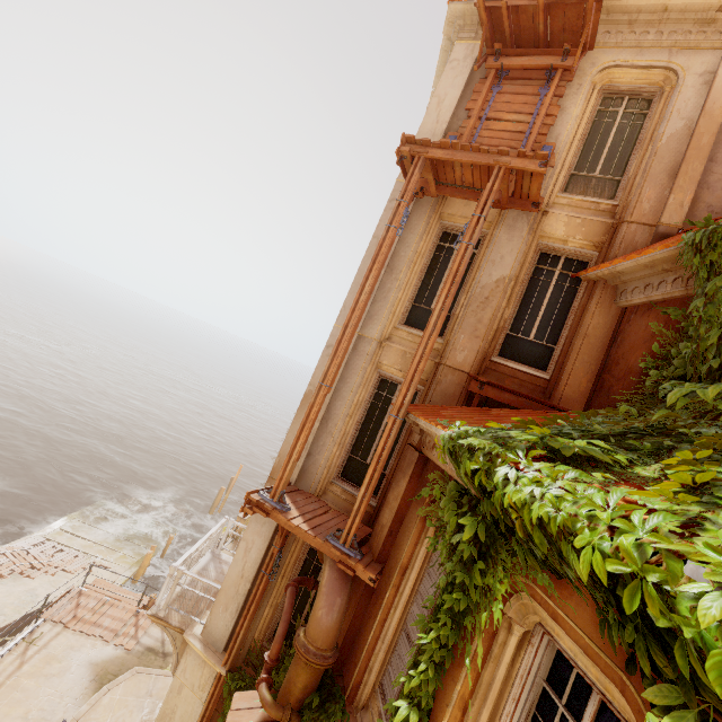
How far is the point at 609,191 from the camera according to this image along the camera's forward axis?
25.2 feet

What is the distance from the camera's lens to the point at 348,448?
834cm

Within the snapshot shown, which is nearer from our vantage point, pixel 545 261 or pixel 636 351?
pixel 636 351

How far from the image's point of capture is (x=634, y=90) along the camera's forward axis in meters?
7.78

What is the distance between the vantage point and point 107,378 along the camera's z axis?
232ft

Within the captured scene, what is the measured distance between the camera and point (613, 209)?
24.3 feet

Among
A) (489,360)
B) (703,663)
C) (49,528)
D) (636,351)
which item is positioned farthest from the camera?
(49,528)

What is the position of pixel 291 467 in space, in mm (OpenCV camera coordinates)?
(-1299, 1996, 6758)

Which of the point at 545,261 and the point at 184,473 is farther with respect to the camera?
the point at 184,473

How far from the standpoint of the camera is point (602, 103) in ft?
26.5

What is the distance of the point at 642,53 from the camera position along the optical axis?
24.8ft

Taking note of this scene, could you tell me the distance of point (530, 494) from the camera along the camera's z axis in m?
2.63

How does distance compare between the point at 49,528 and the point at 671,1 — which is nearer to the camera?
the point at 671,1

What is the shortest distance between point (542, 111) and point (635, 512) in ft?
29.0

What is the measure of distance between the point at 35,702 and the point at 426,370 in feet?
45.4

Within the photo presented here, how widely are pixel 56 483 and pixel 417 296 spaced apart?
3839 centimetres

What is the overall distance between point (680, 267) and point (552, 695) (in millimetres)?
6017

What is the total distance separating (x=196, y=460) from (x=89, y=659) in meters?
40.6

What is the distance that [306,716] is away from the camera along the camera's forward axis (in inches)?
205

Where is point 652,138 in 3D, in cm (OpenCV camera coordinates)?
(588, -449, 727)

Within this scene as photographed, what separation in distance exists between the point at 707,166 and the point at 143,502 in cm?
4142

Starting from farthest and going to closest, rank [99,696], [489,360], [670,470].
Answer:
[99,696] → [489,360] → [670,470]

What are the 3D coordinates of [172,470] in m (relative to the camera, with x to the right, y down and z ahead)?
(-22.66, 13.19, 43.28)
